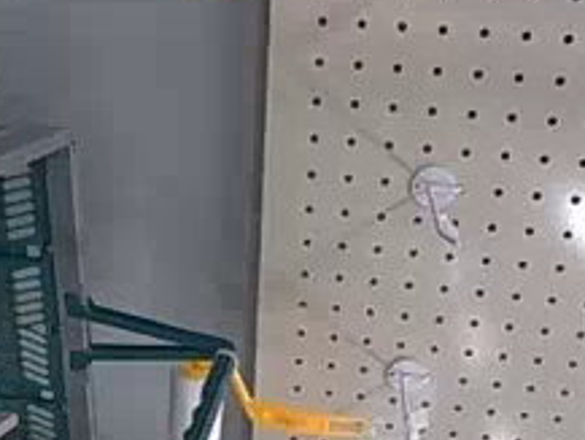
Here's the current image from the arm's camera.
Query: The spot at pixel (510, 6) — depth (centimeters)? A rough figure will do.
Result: 40 centimeters
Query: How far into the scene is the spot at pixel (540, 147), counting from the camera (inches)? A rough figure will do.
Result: 17 inches
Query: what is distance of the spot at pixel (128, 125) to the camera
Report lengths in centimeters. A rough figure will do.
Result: 51 centimeters
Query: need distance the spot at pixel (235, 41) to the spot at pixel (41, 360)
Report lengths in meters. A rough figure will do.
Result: 0.29 meters
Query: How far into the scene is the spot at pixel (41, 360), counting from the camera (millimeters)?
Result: 436 millimeters
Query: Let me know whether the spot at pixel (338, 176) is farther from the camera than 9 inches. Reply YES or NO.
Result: YES
